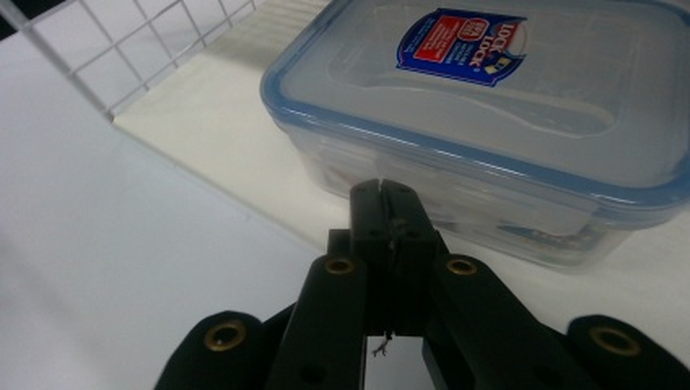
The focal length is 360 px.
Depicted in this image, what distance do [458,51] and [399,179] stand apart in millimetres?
39

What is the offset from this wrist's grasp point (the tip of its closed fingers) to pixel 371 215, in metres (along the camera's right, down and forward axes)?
(-0.002, -0.002, -0.027)

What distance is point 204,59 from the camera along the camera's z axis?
229 millimetres

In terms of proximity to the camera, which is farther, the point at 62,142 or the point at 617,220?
the point at 62,142

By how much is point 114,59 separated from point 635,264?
349mm

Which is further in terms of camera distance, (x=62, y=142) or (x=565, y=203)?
(x=62, y=142)

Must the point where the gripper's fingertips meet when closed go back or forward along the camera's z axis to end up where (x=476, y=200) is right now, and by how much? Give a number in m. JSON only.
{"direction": "back", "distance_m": 0.022}

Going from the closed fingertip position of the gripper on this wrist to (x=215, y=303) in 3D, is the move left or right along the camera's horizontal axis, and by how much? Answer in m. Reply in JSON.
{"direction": "left", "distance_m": 0.061}

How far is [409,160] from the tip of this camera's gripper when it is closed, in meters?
0.030

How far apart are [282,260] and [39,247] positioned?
129mm

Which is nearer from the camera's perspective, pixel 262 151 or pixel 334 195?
pixel 334 195

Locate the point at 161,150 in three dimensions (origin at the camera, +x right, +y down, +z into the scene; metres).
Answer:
(-0.095, -0.023, 0.184)

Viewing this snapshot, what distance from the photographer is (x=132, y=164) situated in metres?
0.203

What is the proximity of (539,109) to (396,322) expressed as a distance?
6.0 centimetres

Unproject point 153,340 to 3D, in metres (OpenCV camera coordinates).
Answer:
(-0.076, 0.058, 0.139)

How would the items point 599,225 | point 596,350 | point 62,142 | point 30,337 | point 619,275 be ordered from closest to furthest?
point 596,350 → point 599,225 → point 619,275 → point 30,337 → point 62,142

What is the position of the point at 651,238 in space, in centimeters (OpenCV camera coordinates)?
(10.3, 1.5, 11.8)

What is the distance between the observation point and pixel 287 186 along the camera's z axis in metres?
0.157

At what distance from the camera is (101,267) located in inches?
6.45

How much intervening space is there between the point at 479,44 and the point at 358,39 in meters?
0.045

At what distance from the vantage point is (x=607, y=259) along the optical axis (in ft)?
0.382

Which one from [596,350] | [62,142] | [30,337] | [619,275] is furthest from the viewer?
[62,142]

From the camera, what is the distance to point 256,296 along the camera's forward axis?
0.143 meters

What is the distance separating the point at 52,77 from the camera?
10.96 inches

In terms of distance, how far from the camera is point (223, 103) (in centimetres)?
19.9

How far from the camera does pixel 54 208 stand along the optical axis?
19.2 centimetres

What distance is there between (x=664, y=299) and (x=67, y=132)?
315mm
